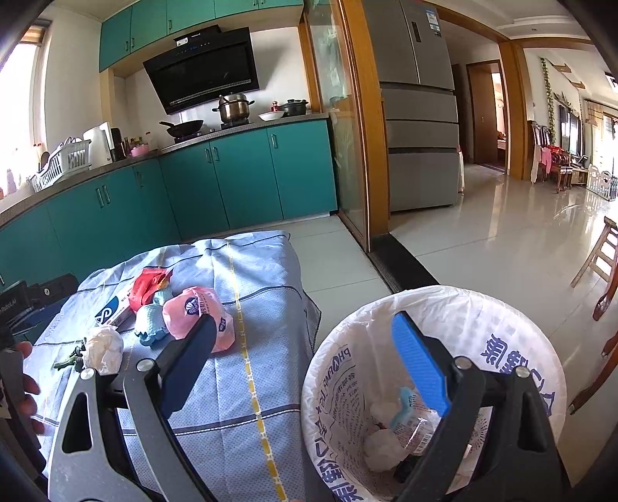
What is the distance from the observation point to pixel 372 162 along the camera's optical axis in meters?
1.20

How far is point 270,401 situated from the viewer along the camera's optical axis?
16.9 cm

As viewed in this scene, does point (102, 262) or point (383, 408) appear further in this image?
point (102, 262)

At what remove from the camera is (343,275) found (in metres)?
1.16

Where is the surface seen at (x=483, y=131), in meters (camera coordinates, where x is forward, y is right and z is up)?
(3.116, 3.338, 2.238)

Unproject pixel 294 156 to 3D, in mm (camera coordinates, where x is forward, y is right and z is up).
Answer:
(1591, -82, 660)

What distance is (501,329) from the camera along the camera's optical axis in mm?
213

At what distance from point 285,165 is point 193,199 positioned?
73.2 cm

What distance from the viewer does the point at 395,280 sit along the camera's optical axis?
105.2 centimetres

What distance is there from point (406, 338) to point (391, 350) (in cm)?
22.8

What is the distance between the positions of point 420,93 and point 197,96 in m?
1.81

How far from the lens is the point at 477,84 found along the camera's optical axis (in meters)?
2.69

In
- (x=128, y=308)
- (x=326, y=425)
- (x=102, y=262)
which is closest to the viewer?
(x=326, y=425)

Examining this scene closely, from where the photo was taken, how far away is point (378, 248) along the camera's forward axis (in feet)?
4.33

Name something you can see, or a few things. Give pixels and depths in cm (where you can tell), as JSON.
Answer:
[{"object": "pink wrapper", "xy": [192, 313], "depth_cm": 20.5}, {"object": "white-lined trash bin", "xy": [502, 309], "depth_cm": 21.5}, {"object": "glass sliding door", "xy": [347, 135]}]

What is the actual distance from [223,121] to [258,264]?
1.73 m

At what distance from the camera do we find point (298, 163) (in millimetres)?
1619

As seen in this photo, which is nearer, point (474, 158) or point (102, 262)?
point (102, 262)
